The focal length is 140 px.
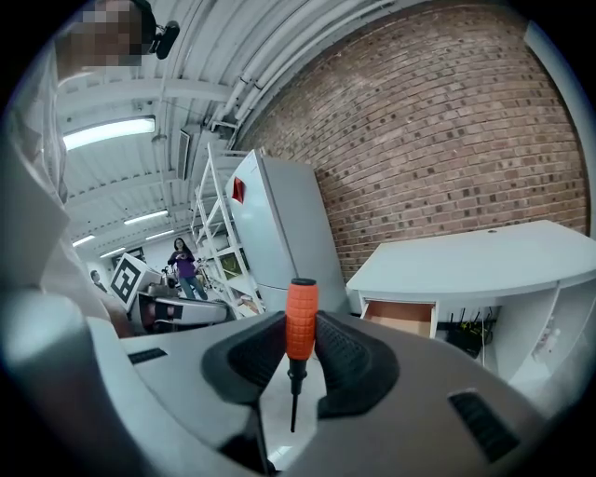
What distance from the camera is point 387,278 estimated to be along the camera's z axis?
1.685 feet

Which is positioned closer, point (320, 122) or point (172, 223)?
point (320, 122)

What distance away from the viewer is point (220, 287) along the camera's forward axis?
7.545 feet

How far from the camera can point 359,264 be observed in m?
1.141

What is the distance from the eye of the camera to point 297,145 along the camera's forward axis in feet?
4.012

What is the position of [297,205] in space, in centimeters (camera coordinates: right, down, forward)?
(-0.8, -23.7, 91.4)

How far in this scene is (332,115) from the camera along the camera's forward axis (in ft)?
2.985

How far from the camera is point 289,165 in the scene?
2.983 feet

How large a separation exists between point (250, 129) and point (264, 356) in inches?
92.98

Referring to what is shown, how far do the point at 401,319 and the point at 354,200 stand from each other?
2.786 ft

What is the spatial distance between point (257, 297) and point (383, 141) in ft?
5.181

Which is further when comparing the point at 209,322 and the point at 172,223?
the point at 172,223

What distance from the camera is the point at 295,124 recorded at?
3.803ft

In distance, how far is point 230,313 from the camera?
193 millimetres

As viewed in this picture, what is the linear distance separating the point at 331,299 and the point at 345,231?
1.875 feet

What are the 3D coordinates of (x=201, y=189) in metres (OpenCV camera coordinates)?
(-1.249, -0.663, 1.542)

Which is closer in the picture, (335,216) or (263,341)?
(263,341)

